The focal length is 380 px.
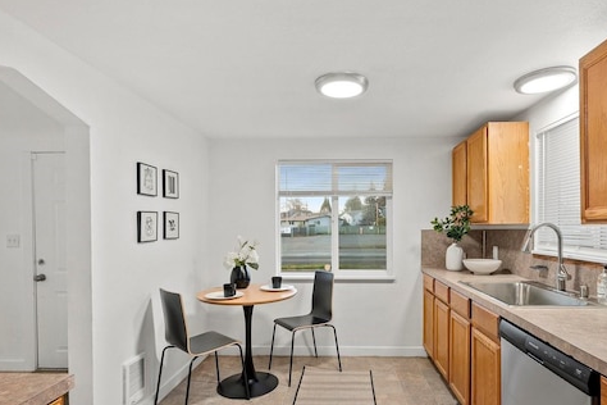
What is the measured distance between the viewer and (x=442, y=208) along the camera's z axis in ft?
12.8

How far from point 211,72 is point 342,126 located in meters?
1.51

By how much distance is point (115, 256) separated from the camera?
2523 millimetres

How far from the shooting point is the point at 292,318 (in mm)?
3585

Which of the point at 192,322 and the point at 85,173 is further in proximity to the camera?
the point at 192,322

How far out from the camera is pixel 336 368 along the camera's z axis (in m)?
3.56

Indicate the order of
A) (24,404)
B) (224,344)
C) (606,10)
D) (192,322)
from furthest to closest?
1. (192,322)
2. (224,344)
3. (606,10)
4. (24,404)

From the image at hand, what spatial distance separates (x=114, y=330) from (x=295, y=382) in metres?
1.57

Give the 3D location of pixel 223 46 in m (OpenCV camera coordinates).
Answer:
(-0.40, -0.80, 2.07)

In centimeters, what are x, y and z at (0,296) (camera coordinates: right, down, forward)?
(-274, 87, 366)

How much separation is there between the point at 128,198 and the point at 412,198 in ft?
8.71

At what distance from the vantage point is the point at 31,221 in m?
3.72

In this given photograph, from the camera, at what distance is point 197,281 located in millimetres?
3917

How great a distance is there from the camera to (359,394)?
298 centimetres

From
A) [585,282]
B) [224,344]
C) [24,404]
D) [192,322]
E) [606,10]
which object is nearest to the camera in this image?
[24,404]

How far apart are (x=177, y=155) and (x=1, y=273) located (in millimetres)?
1955

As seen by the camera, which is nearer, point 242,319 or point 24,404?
point 24,404

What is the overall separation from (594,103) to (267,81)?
1.81 m

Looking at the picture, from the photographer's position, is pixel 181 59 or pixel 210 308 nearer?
pixel 181 59

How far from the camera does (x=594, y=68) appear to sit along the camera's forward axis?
1664mm

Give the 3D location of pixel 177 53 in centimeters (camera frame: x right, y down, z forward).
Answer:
(-67, -80, 218)

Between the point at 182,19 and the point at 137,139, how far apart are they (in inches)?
51.0

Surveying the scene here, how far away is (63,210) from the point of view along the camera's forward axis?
3.74 m
